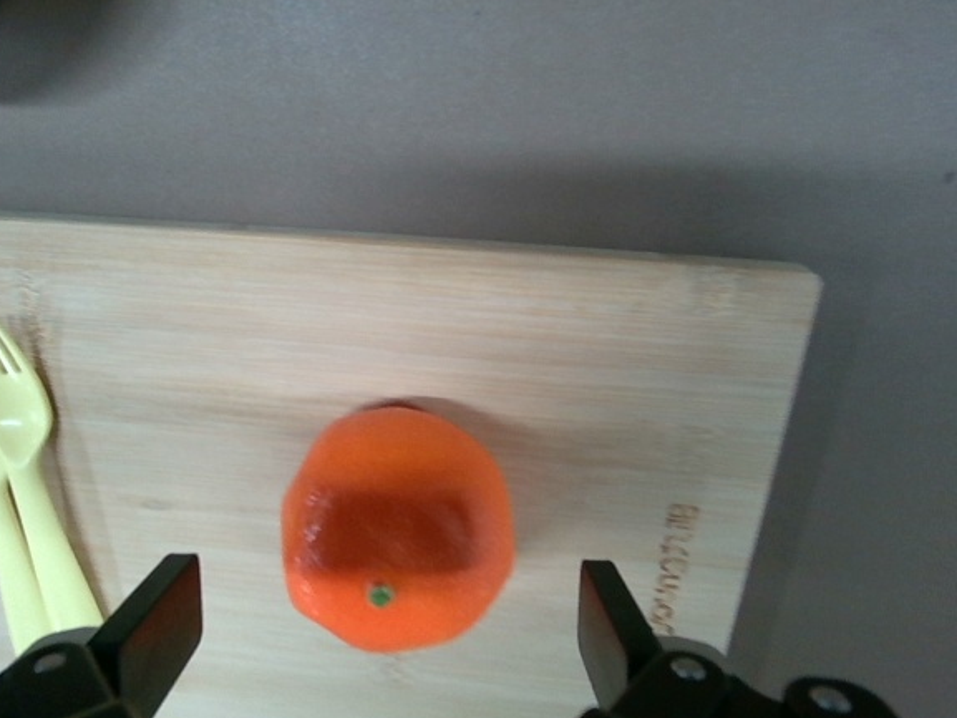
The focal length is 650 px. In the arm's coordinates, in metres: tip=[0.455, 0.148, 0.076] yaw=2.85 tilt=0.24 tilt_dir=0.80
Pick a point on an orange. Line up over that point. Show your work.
Orange: pixel (398, 534)
Spot straight below the gripper: (402, 551)
Error right in the picture ≈ -0.001 m
Error up in the picture ≈ 0.005 m
Picture right, in the arm's axes = (cos(yaw), sin(yaw)) = (cos(2.85), sin(2.85)) = (-0.958, 0.287)
Picture up, in the arm's axes = (-sin(yaw), cos(yaw)) = (-0.287, -0.958)
Move = error right × picture right + error up × picture up = -0.001 × (-0.958, 0.287) + 0.005 × (-0.287, -0.958) = (0.000, -0.005) m
Target = tip + move = (0.455, 0.148) + (0.000, -0.005) = (0.455, 0.143) m
Length of the move = √(0.000² + (-0.005)²) = 0.005 m
Lined up before the move (within 0.02 m)? 0.005 < 0.02, so yes
